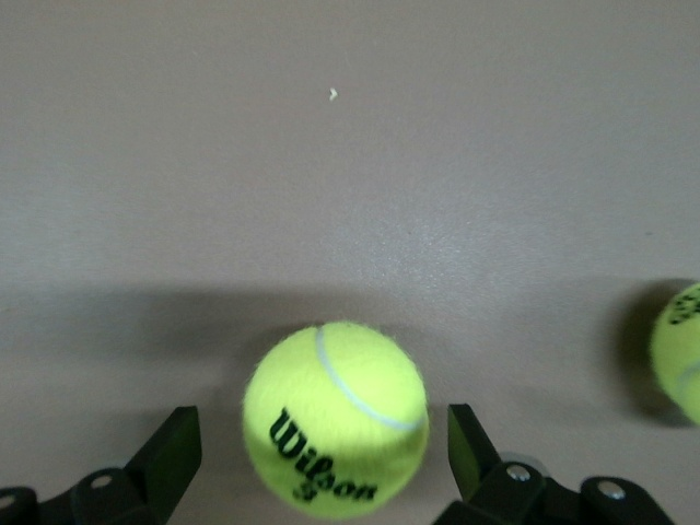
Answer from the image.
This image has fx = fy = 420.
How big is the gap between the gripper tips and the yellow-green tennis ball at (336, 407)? Around 3.9 cm, I'd say.
